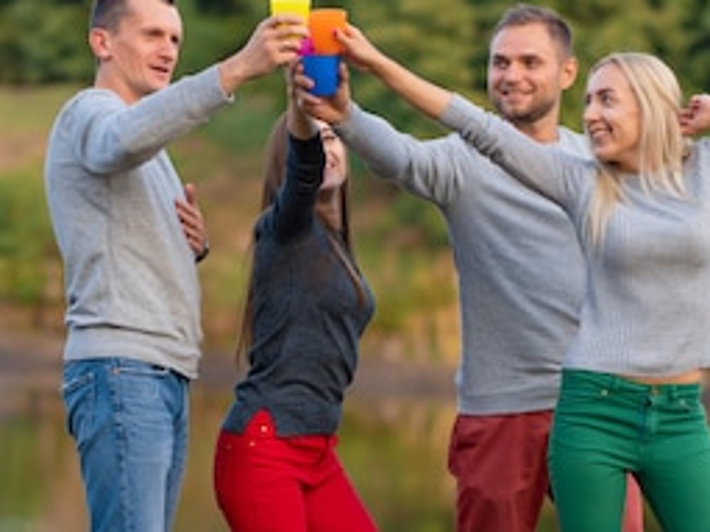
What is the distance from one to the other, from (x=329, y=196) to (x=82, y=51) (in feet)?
182

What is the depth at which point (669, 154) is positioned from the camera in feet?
30.5

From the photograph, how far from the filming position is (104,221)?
9.33 metres

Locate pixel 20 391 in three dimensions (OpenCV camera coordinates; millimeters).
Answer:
(-3255, 1220, 45786)

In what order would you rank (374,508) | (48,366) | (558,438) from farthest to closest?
(48,366)
(374,508)
(558,438)

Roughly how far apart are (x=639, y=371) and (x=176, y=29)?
1.24 m

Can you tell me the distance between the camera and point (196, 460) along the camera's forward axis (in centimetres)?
3550

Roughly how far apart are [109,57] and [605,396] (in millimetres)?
1319

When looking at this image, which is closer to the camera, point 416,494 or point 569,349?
point 569,349

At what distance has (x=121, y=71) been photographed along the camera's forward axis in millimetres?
9606

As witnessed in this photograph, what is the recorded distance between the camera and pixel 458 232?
10.2 m

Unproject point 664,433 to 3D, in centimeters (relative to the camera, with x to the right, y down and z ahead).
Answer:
(60, 32, 912)

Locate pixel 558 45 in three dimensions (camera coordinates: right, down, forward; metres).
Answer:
(0.43, -0.47, 10.04)

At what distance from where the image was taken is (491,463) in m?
10.1

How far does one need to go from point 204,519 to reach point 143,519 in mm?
20360

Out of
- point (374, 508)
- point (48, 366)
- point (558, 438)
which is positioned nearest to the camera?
point (558, 438)

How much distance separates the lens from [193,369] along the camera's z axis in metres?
9.48

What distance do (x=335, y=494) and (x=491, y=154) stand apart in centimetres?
115

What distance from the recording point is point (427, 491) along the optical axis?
31.1 metres

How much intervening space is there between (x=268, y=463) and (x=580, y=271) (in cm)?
84

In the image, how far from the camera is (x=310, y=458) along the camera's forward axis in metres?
10.0

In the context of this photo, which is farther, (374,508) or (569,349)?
(374,508)

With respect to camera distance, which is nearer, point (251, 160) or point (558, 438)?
point (558, 438)
